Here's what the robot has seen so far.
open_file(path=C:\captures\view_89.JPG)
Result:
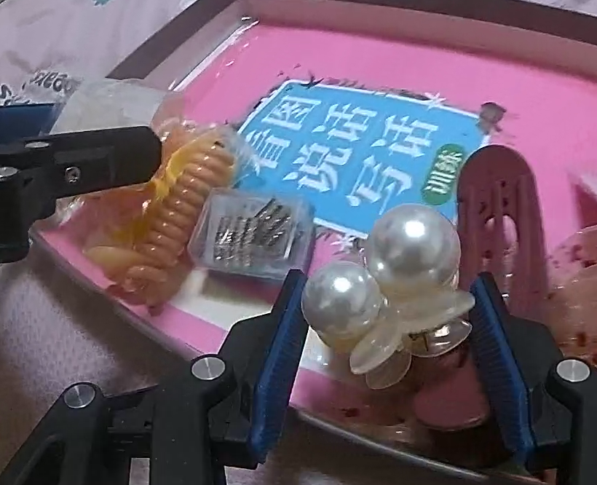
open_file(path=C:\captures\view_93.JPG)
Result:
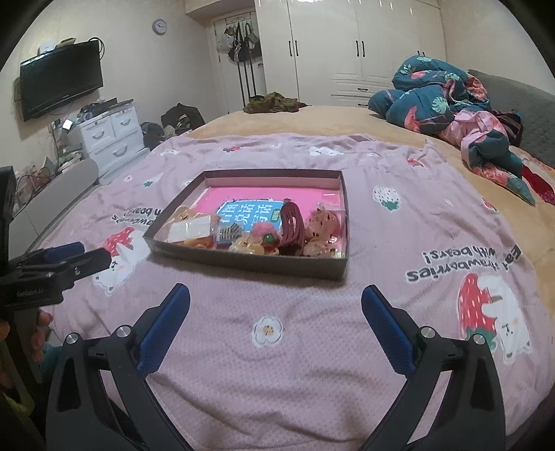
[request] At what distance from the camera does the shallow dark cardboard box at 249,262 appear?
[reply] about 0.260 m
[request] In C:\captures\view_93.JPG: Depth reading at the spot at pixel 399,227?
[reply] about 0.295 m
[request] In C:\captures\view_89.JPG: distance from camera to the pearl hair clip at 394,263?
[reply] about 0.107 m
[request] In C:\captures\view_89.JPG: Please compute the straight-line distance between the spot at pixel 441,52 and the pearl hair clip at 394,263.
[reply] about 0.188 m
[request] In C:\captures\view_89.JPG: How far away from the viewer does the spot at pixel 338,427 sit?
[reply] about 0.113 m
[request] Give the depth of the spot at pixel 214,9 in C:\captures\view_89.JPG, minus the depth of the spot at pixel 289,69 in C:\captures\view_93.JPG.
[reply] -1.805 m
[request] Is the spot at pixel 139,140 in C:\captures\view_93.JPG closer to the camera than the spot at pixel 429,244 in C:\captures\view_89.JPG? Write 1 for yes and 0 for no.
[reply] 0
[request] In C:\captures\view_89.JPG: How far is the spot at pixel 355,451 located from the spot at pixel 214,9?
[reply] about 0.285 m
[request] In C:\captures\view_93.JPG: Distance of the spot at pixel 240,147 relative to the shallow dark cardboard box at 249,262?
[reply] about 0.517 m
